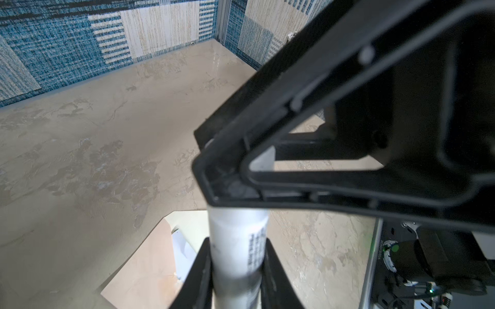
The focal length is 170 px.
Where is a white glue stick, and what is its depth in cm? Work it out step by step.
Position in the image: (238, 257)
Edges: (211, 257), (262, 260)
Apparent size = sqrt((262 - 211)^2 + (260 - 257)^2) = 51 px
Physical size ≈ 2.1 cm
Depth = focal length * physical size / apparent size = 170 * 2.1 / 51 = 7.0 cm
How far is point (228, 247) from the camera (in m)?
0.065
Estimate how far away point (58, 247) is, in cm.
24.8
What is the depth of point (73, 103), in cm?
37.2
